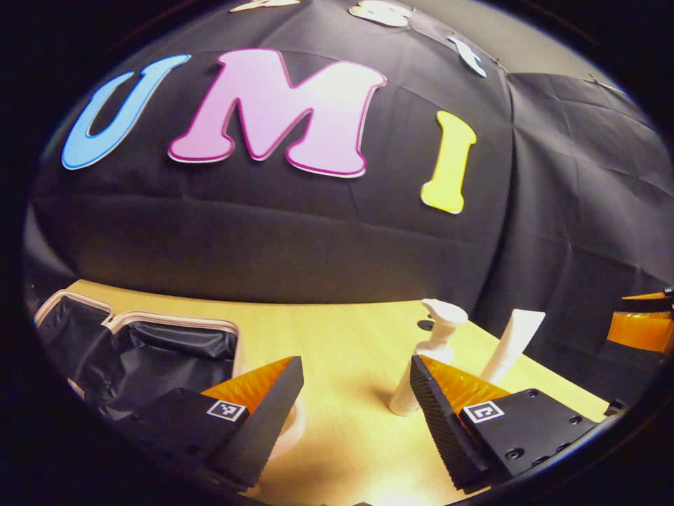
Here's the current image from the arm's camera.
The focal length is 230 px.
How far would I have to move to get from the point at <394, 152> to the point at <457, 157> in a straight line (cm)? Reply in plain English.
The estimated distance from the point at <457, 157> to the point at <394, 152> is 19cm.
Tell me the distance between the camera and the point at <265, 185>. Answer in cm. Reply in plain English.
In this image, the depth of the point at <265, 185> is roughly 36cm.
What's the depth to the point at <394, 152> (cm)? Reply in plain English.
From the lens, the point at <394, 152> is about 41cm away.
